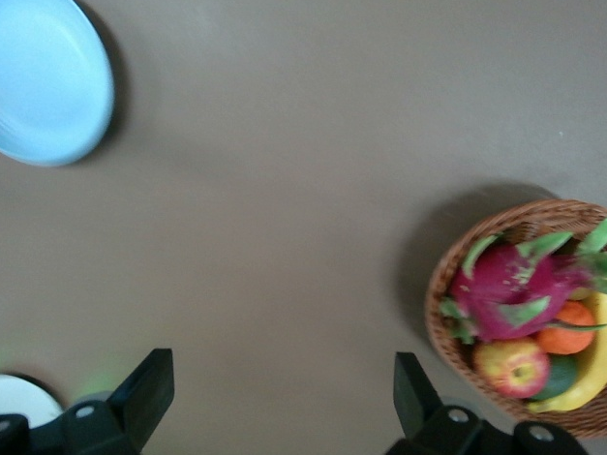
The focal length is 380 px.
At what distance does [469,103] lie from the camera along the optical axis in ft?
1.345

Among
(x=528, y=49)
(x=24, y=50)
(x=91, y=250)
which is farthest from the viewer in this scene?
(x=91, y=250)

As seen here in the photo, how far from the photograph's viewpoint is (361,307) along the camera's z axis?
49.7cm

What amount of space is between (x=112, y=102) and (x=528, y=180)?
1.586 feet

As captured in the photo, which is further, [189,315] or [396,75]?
[189,315]

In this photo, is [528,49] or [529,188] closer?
[528,49]

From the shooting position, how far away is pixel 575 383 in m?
0.441

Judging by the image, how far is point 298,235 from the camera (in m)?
0.473

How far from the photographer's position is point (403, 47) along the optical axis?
1.309 ft

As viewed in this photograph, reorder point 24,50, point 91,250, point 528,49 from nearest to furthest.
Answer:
point 528,49, point 24,50, point 91,250

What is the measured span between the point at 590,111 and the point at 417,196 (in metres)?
0.201

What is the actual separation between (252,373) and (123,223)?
275 mm

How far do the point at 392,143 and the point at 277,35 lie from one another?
0.568 feet

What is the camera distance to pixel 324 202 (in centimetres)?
45.8

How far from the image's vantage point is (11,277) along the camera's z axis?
0.526 metres

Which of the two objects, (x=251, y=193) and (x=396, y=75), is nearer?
(x=396, y=75)

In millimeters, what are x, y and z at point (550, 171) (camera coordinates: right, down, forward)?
(283, -64, 424)

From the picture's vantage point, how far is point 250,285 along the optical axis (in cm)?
50.0

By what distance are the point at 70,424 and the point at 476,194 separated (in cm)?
44.2

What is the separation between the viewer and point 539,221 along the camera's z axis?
0.388m

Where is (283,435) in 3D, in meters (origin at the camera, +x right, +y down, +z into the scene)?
(-0.032, 0.321, 0.574)

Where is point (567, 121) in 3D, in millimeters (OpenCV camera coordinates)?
(290, -116, 406)

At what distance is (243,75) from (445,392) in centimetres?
49.9
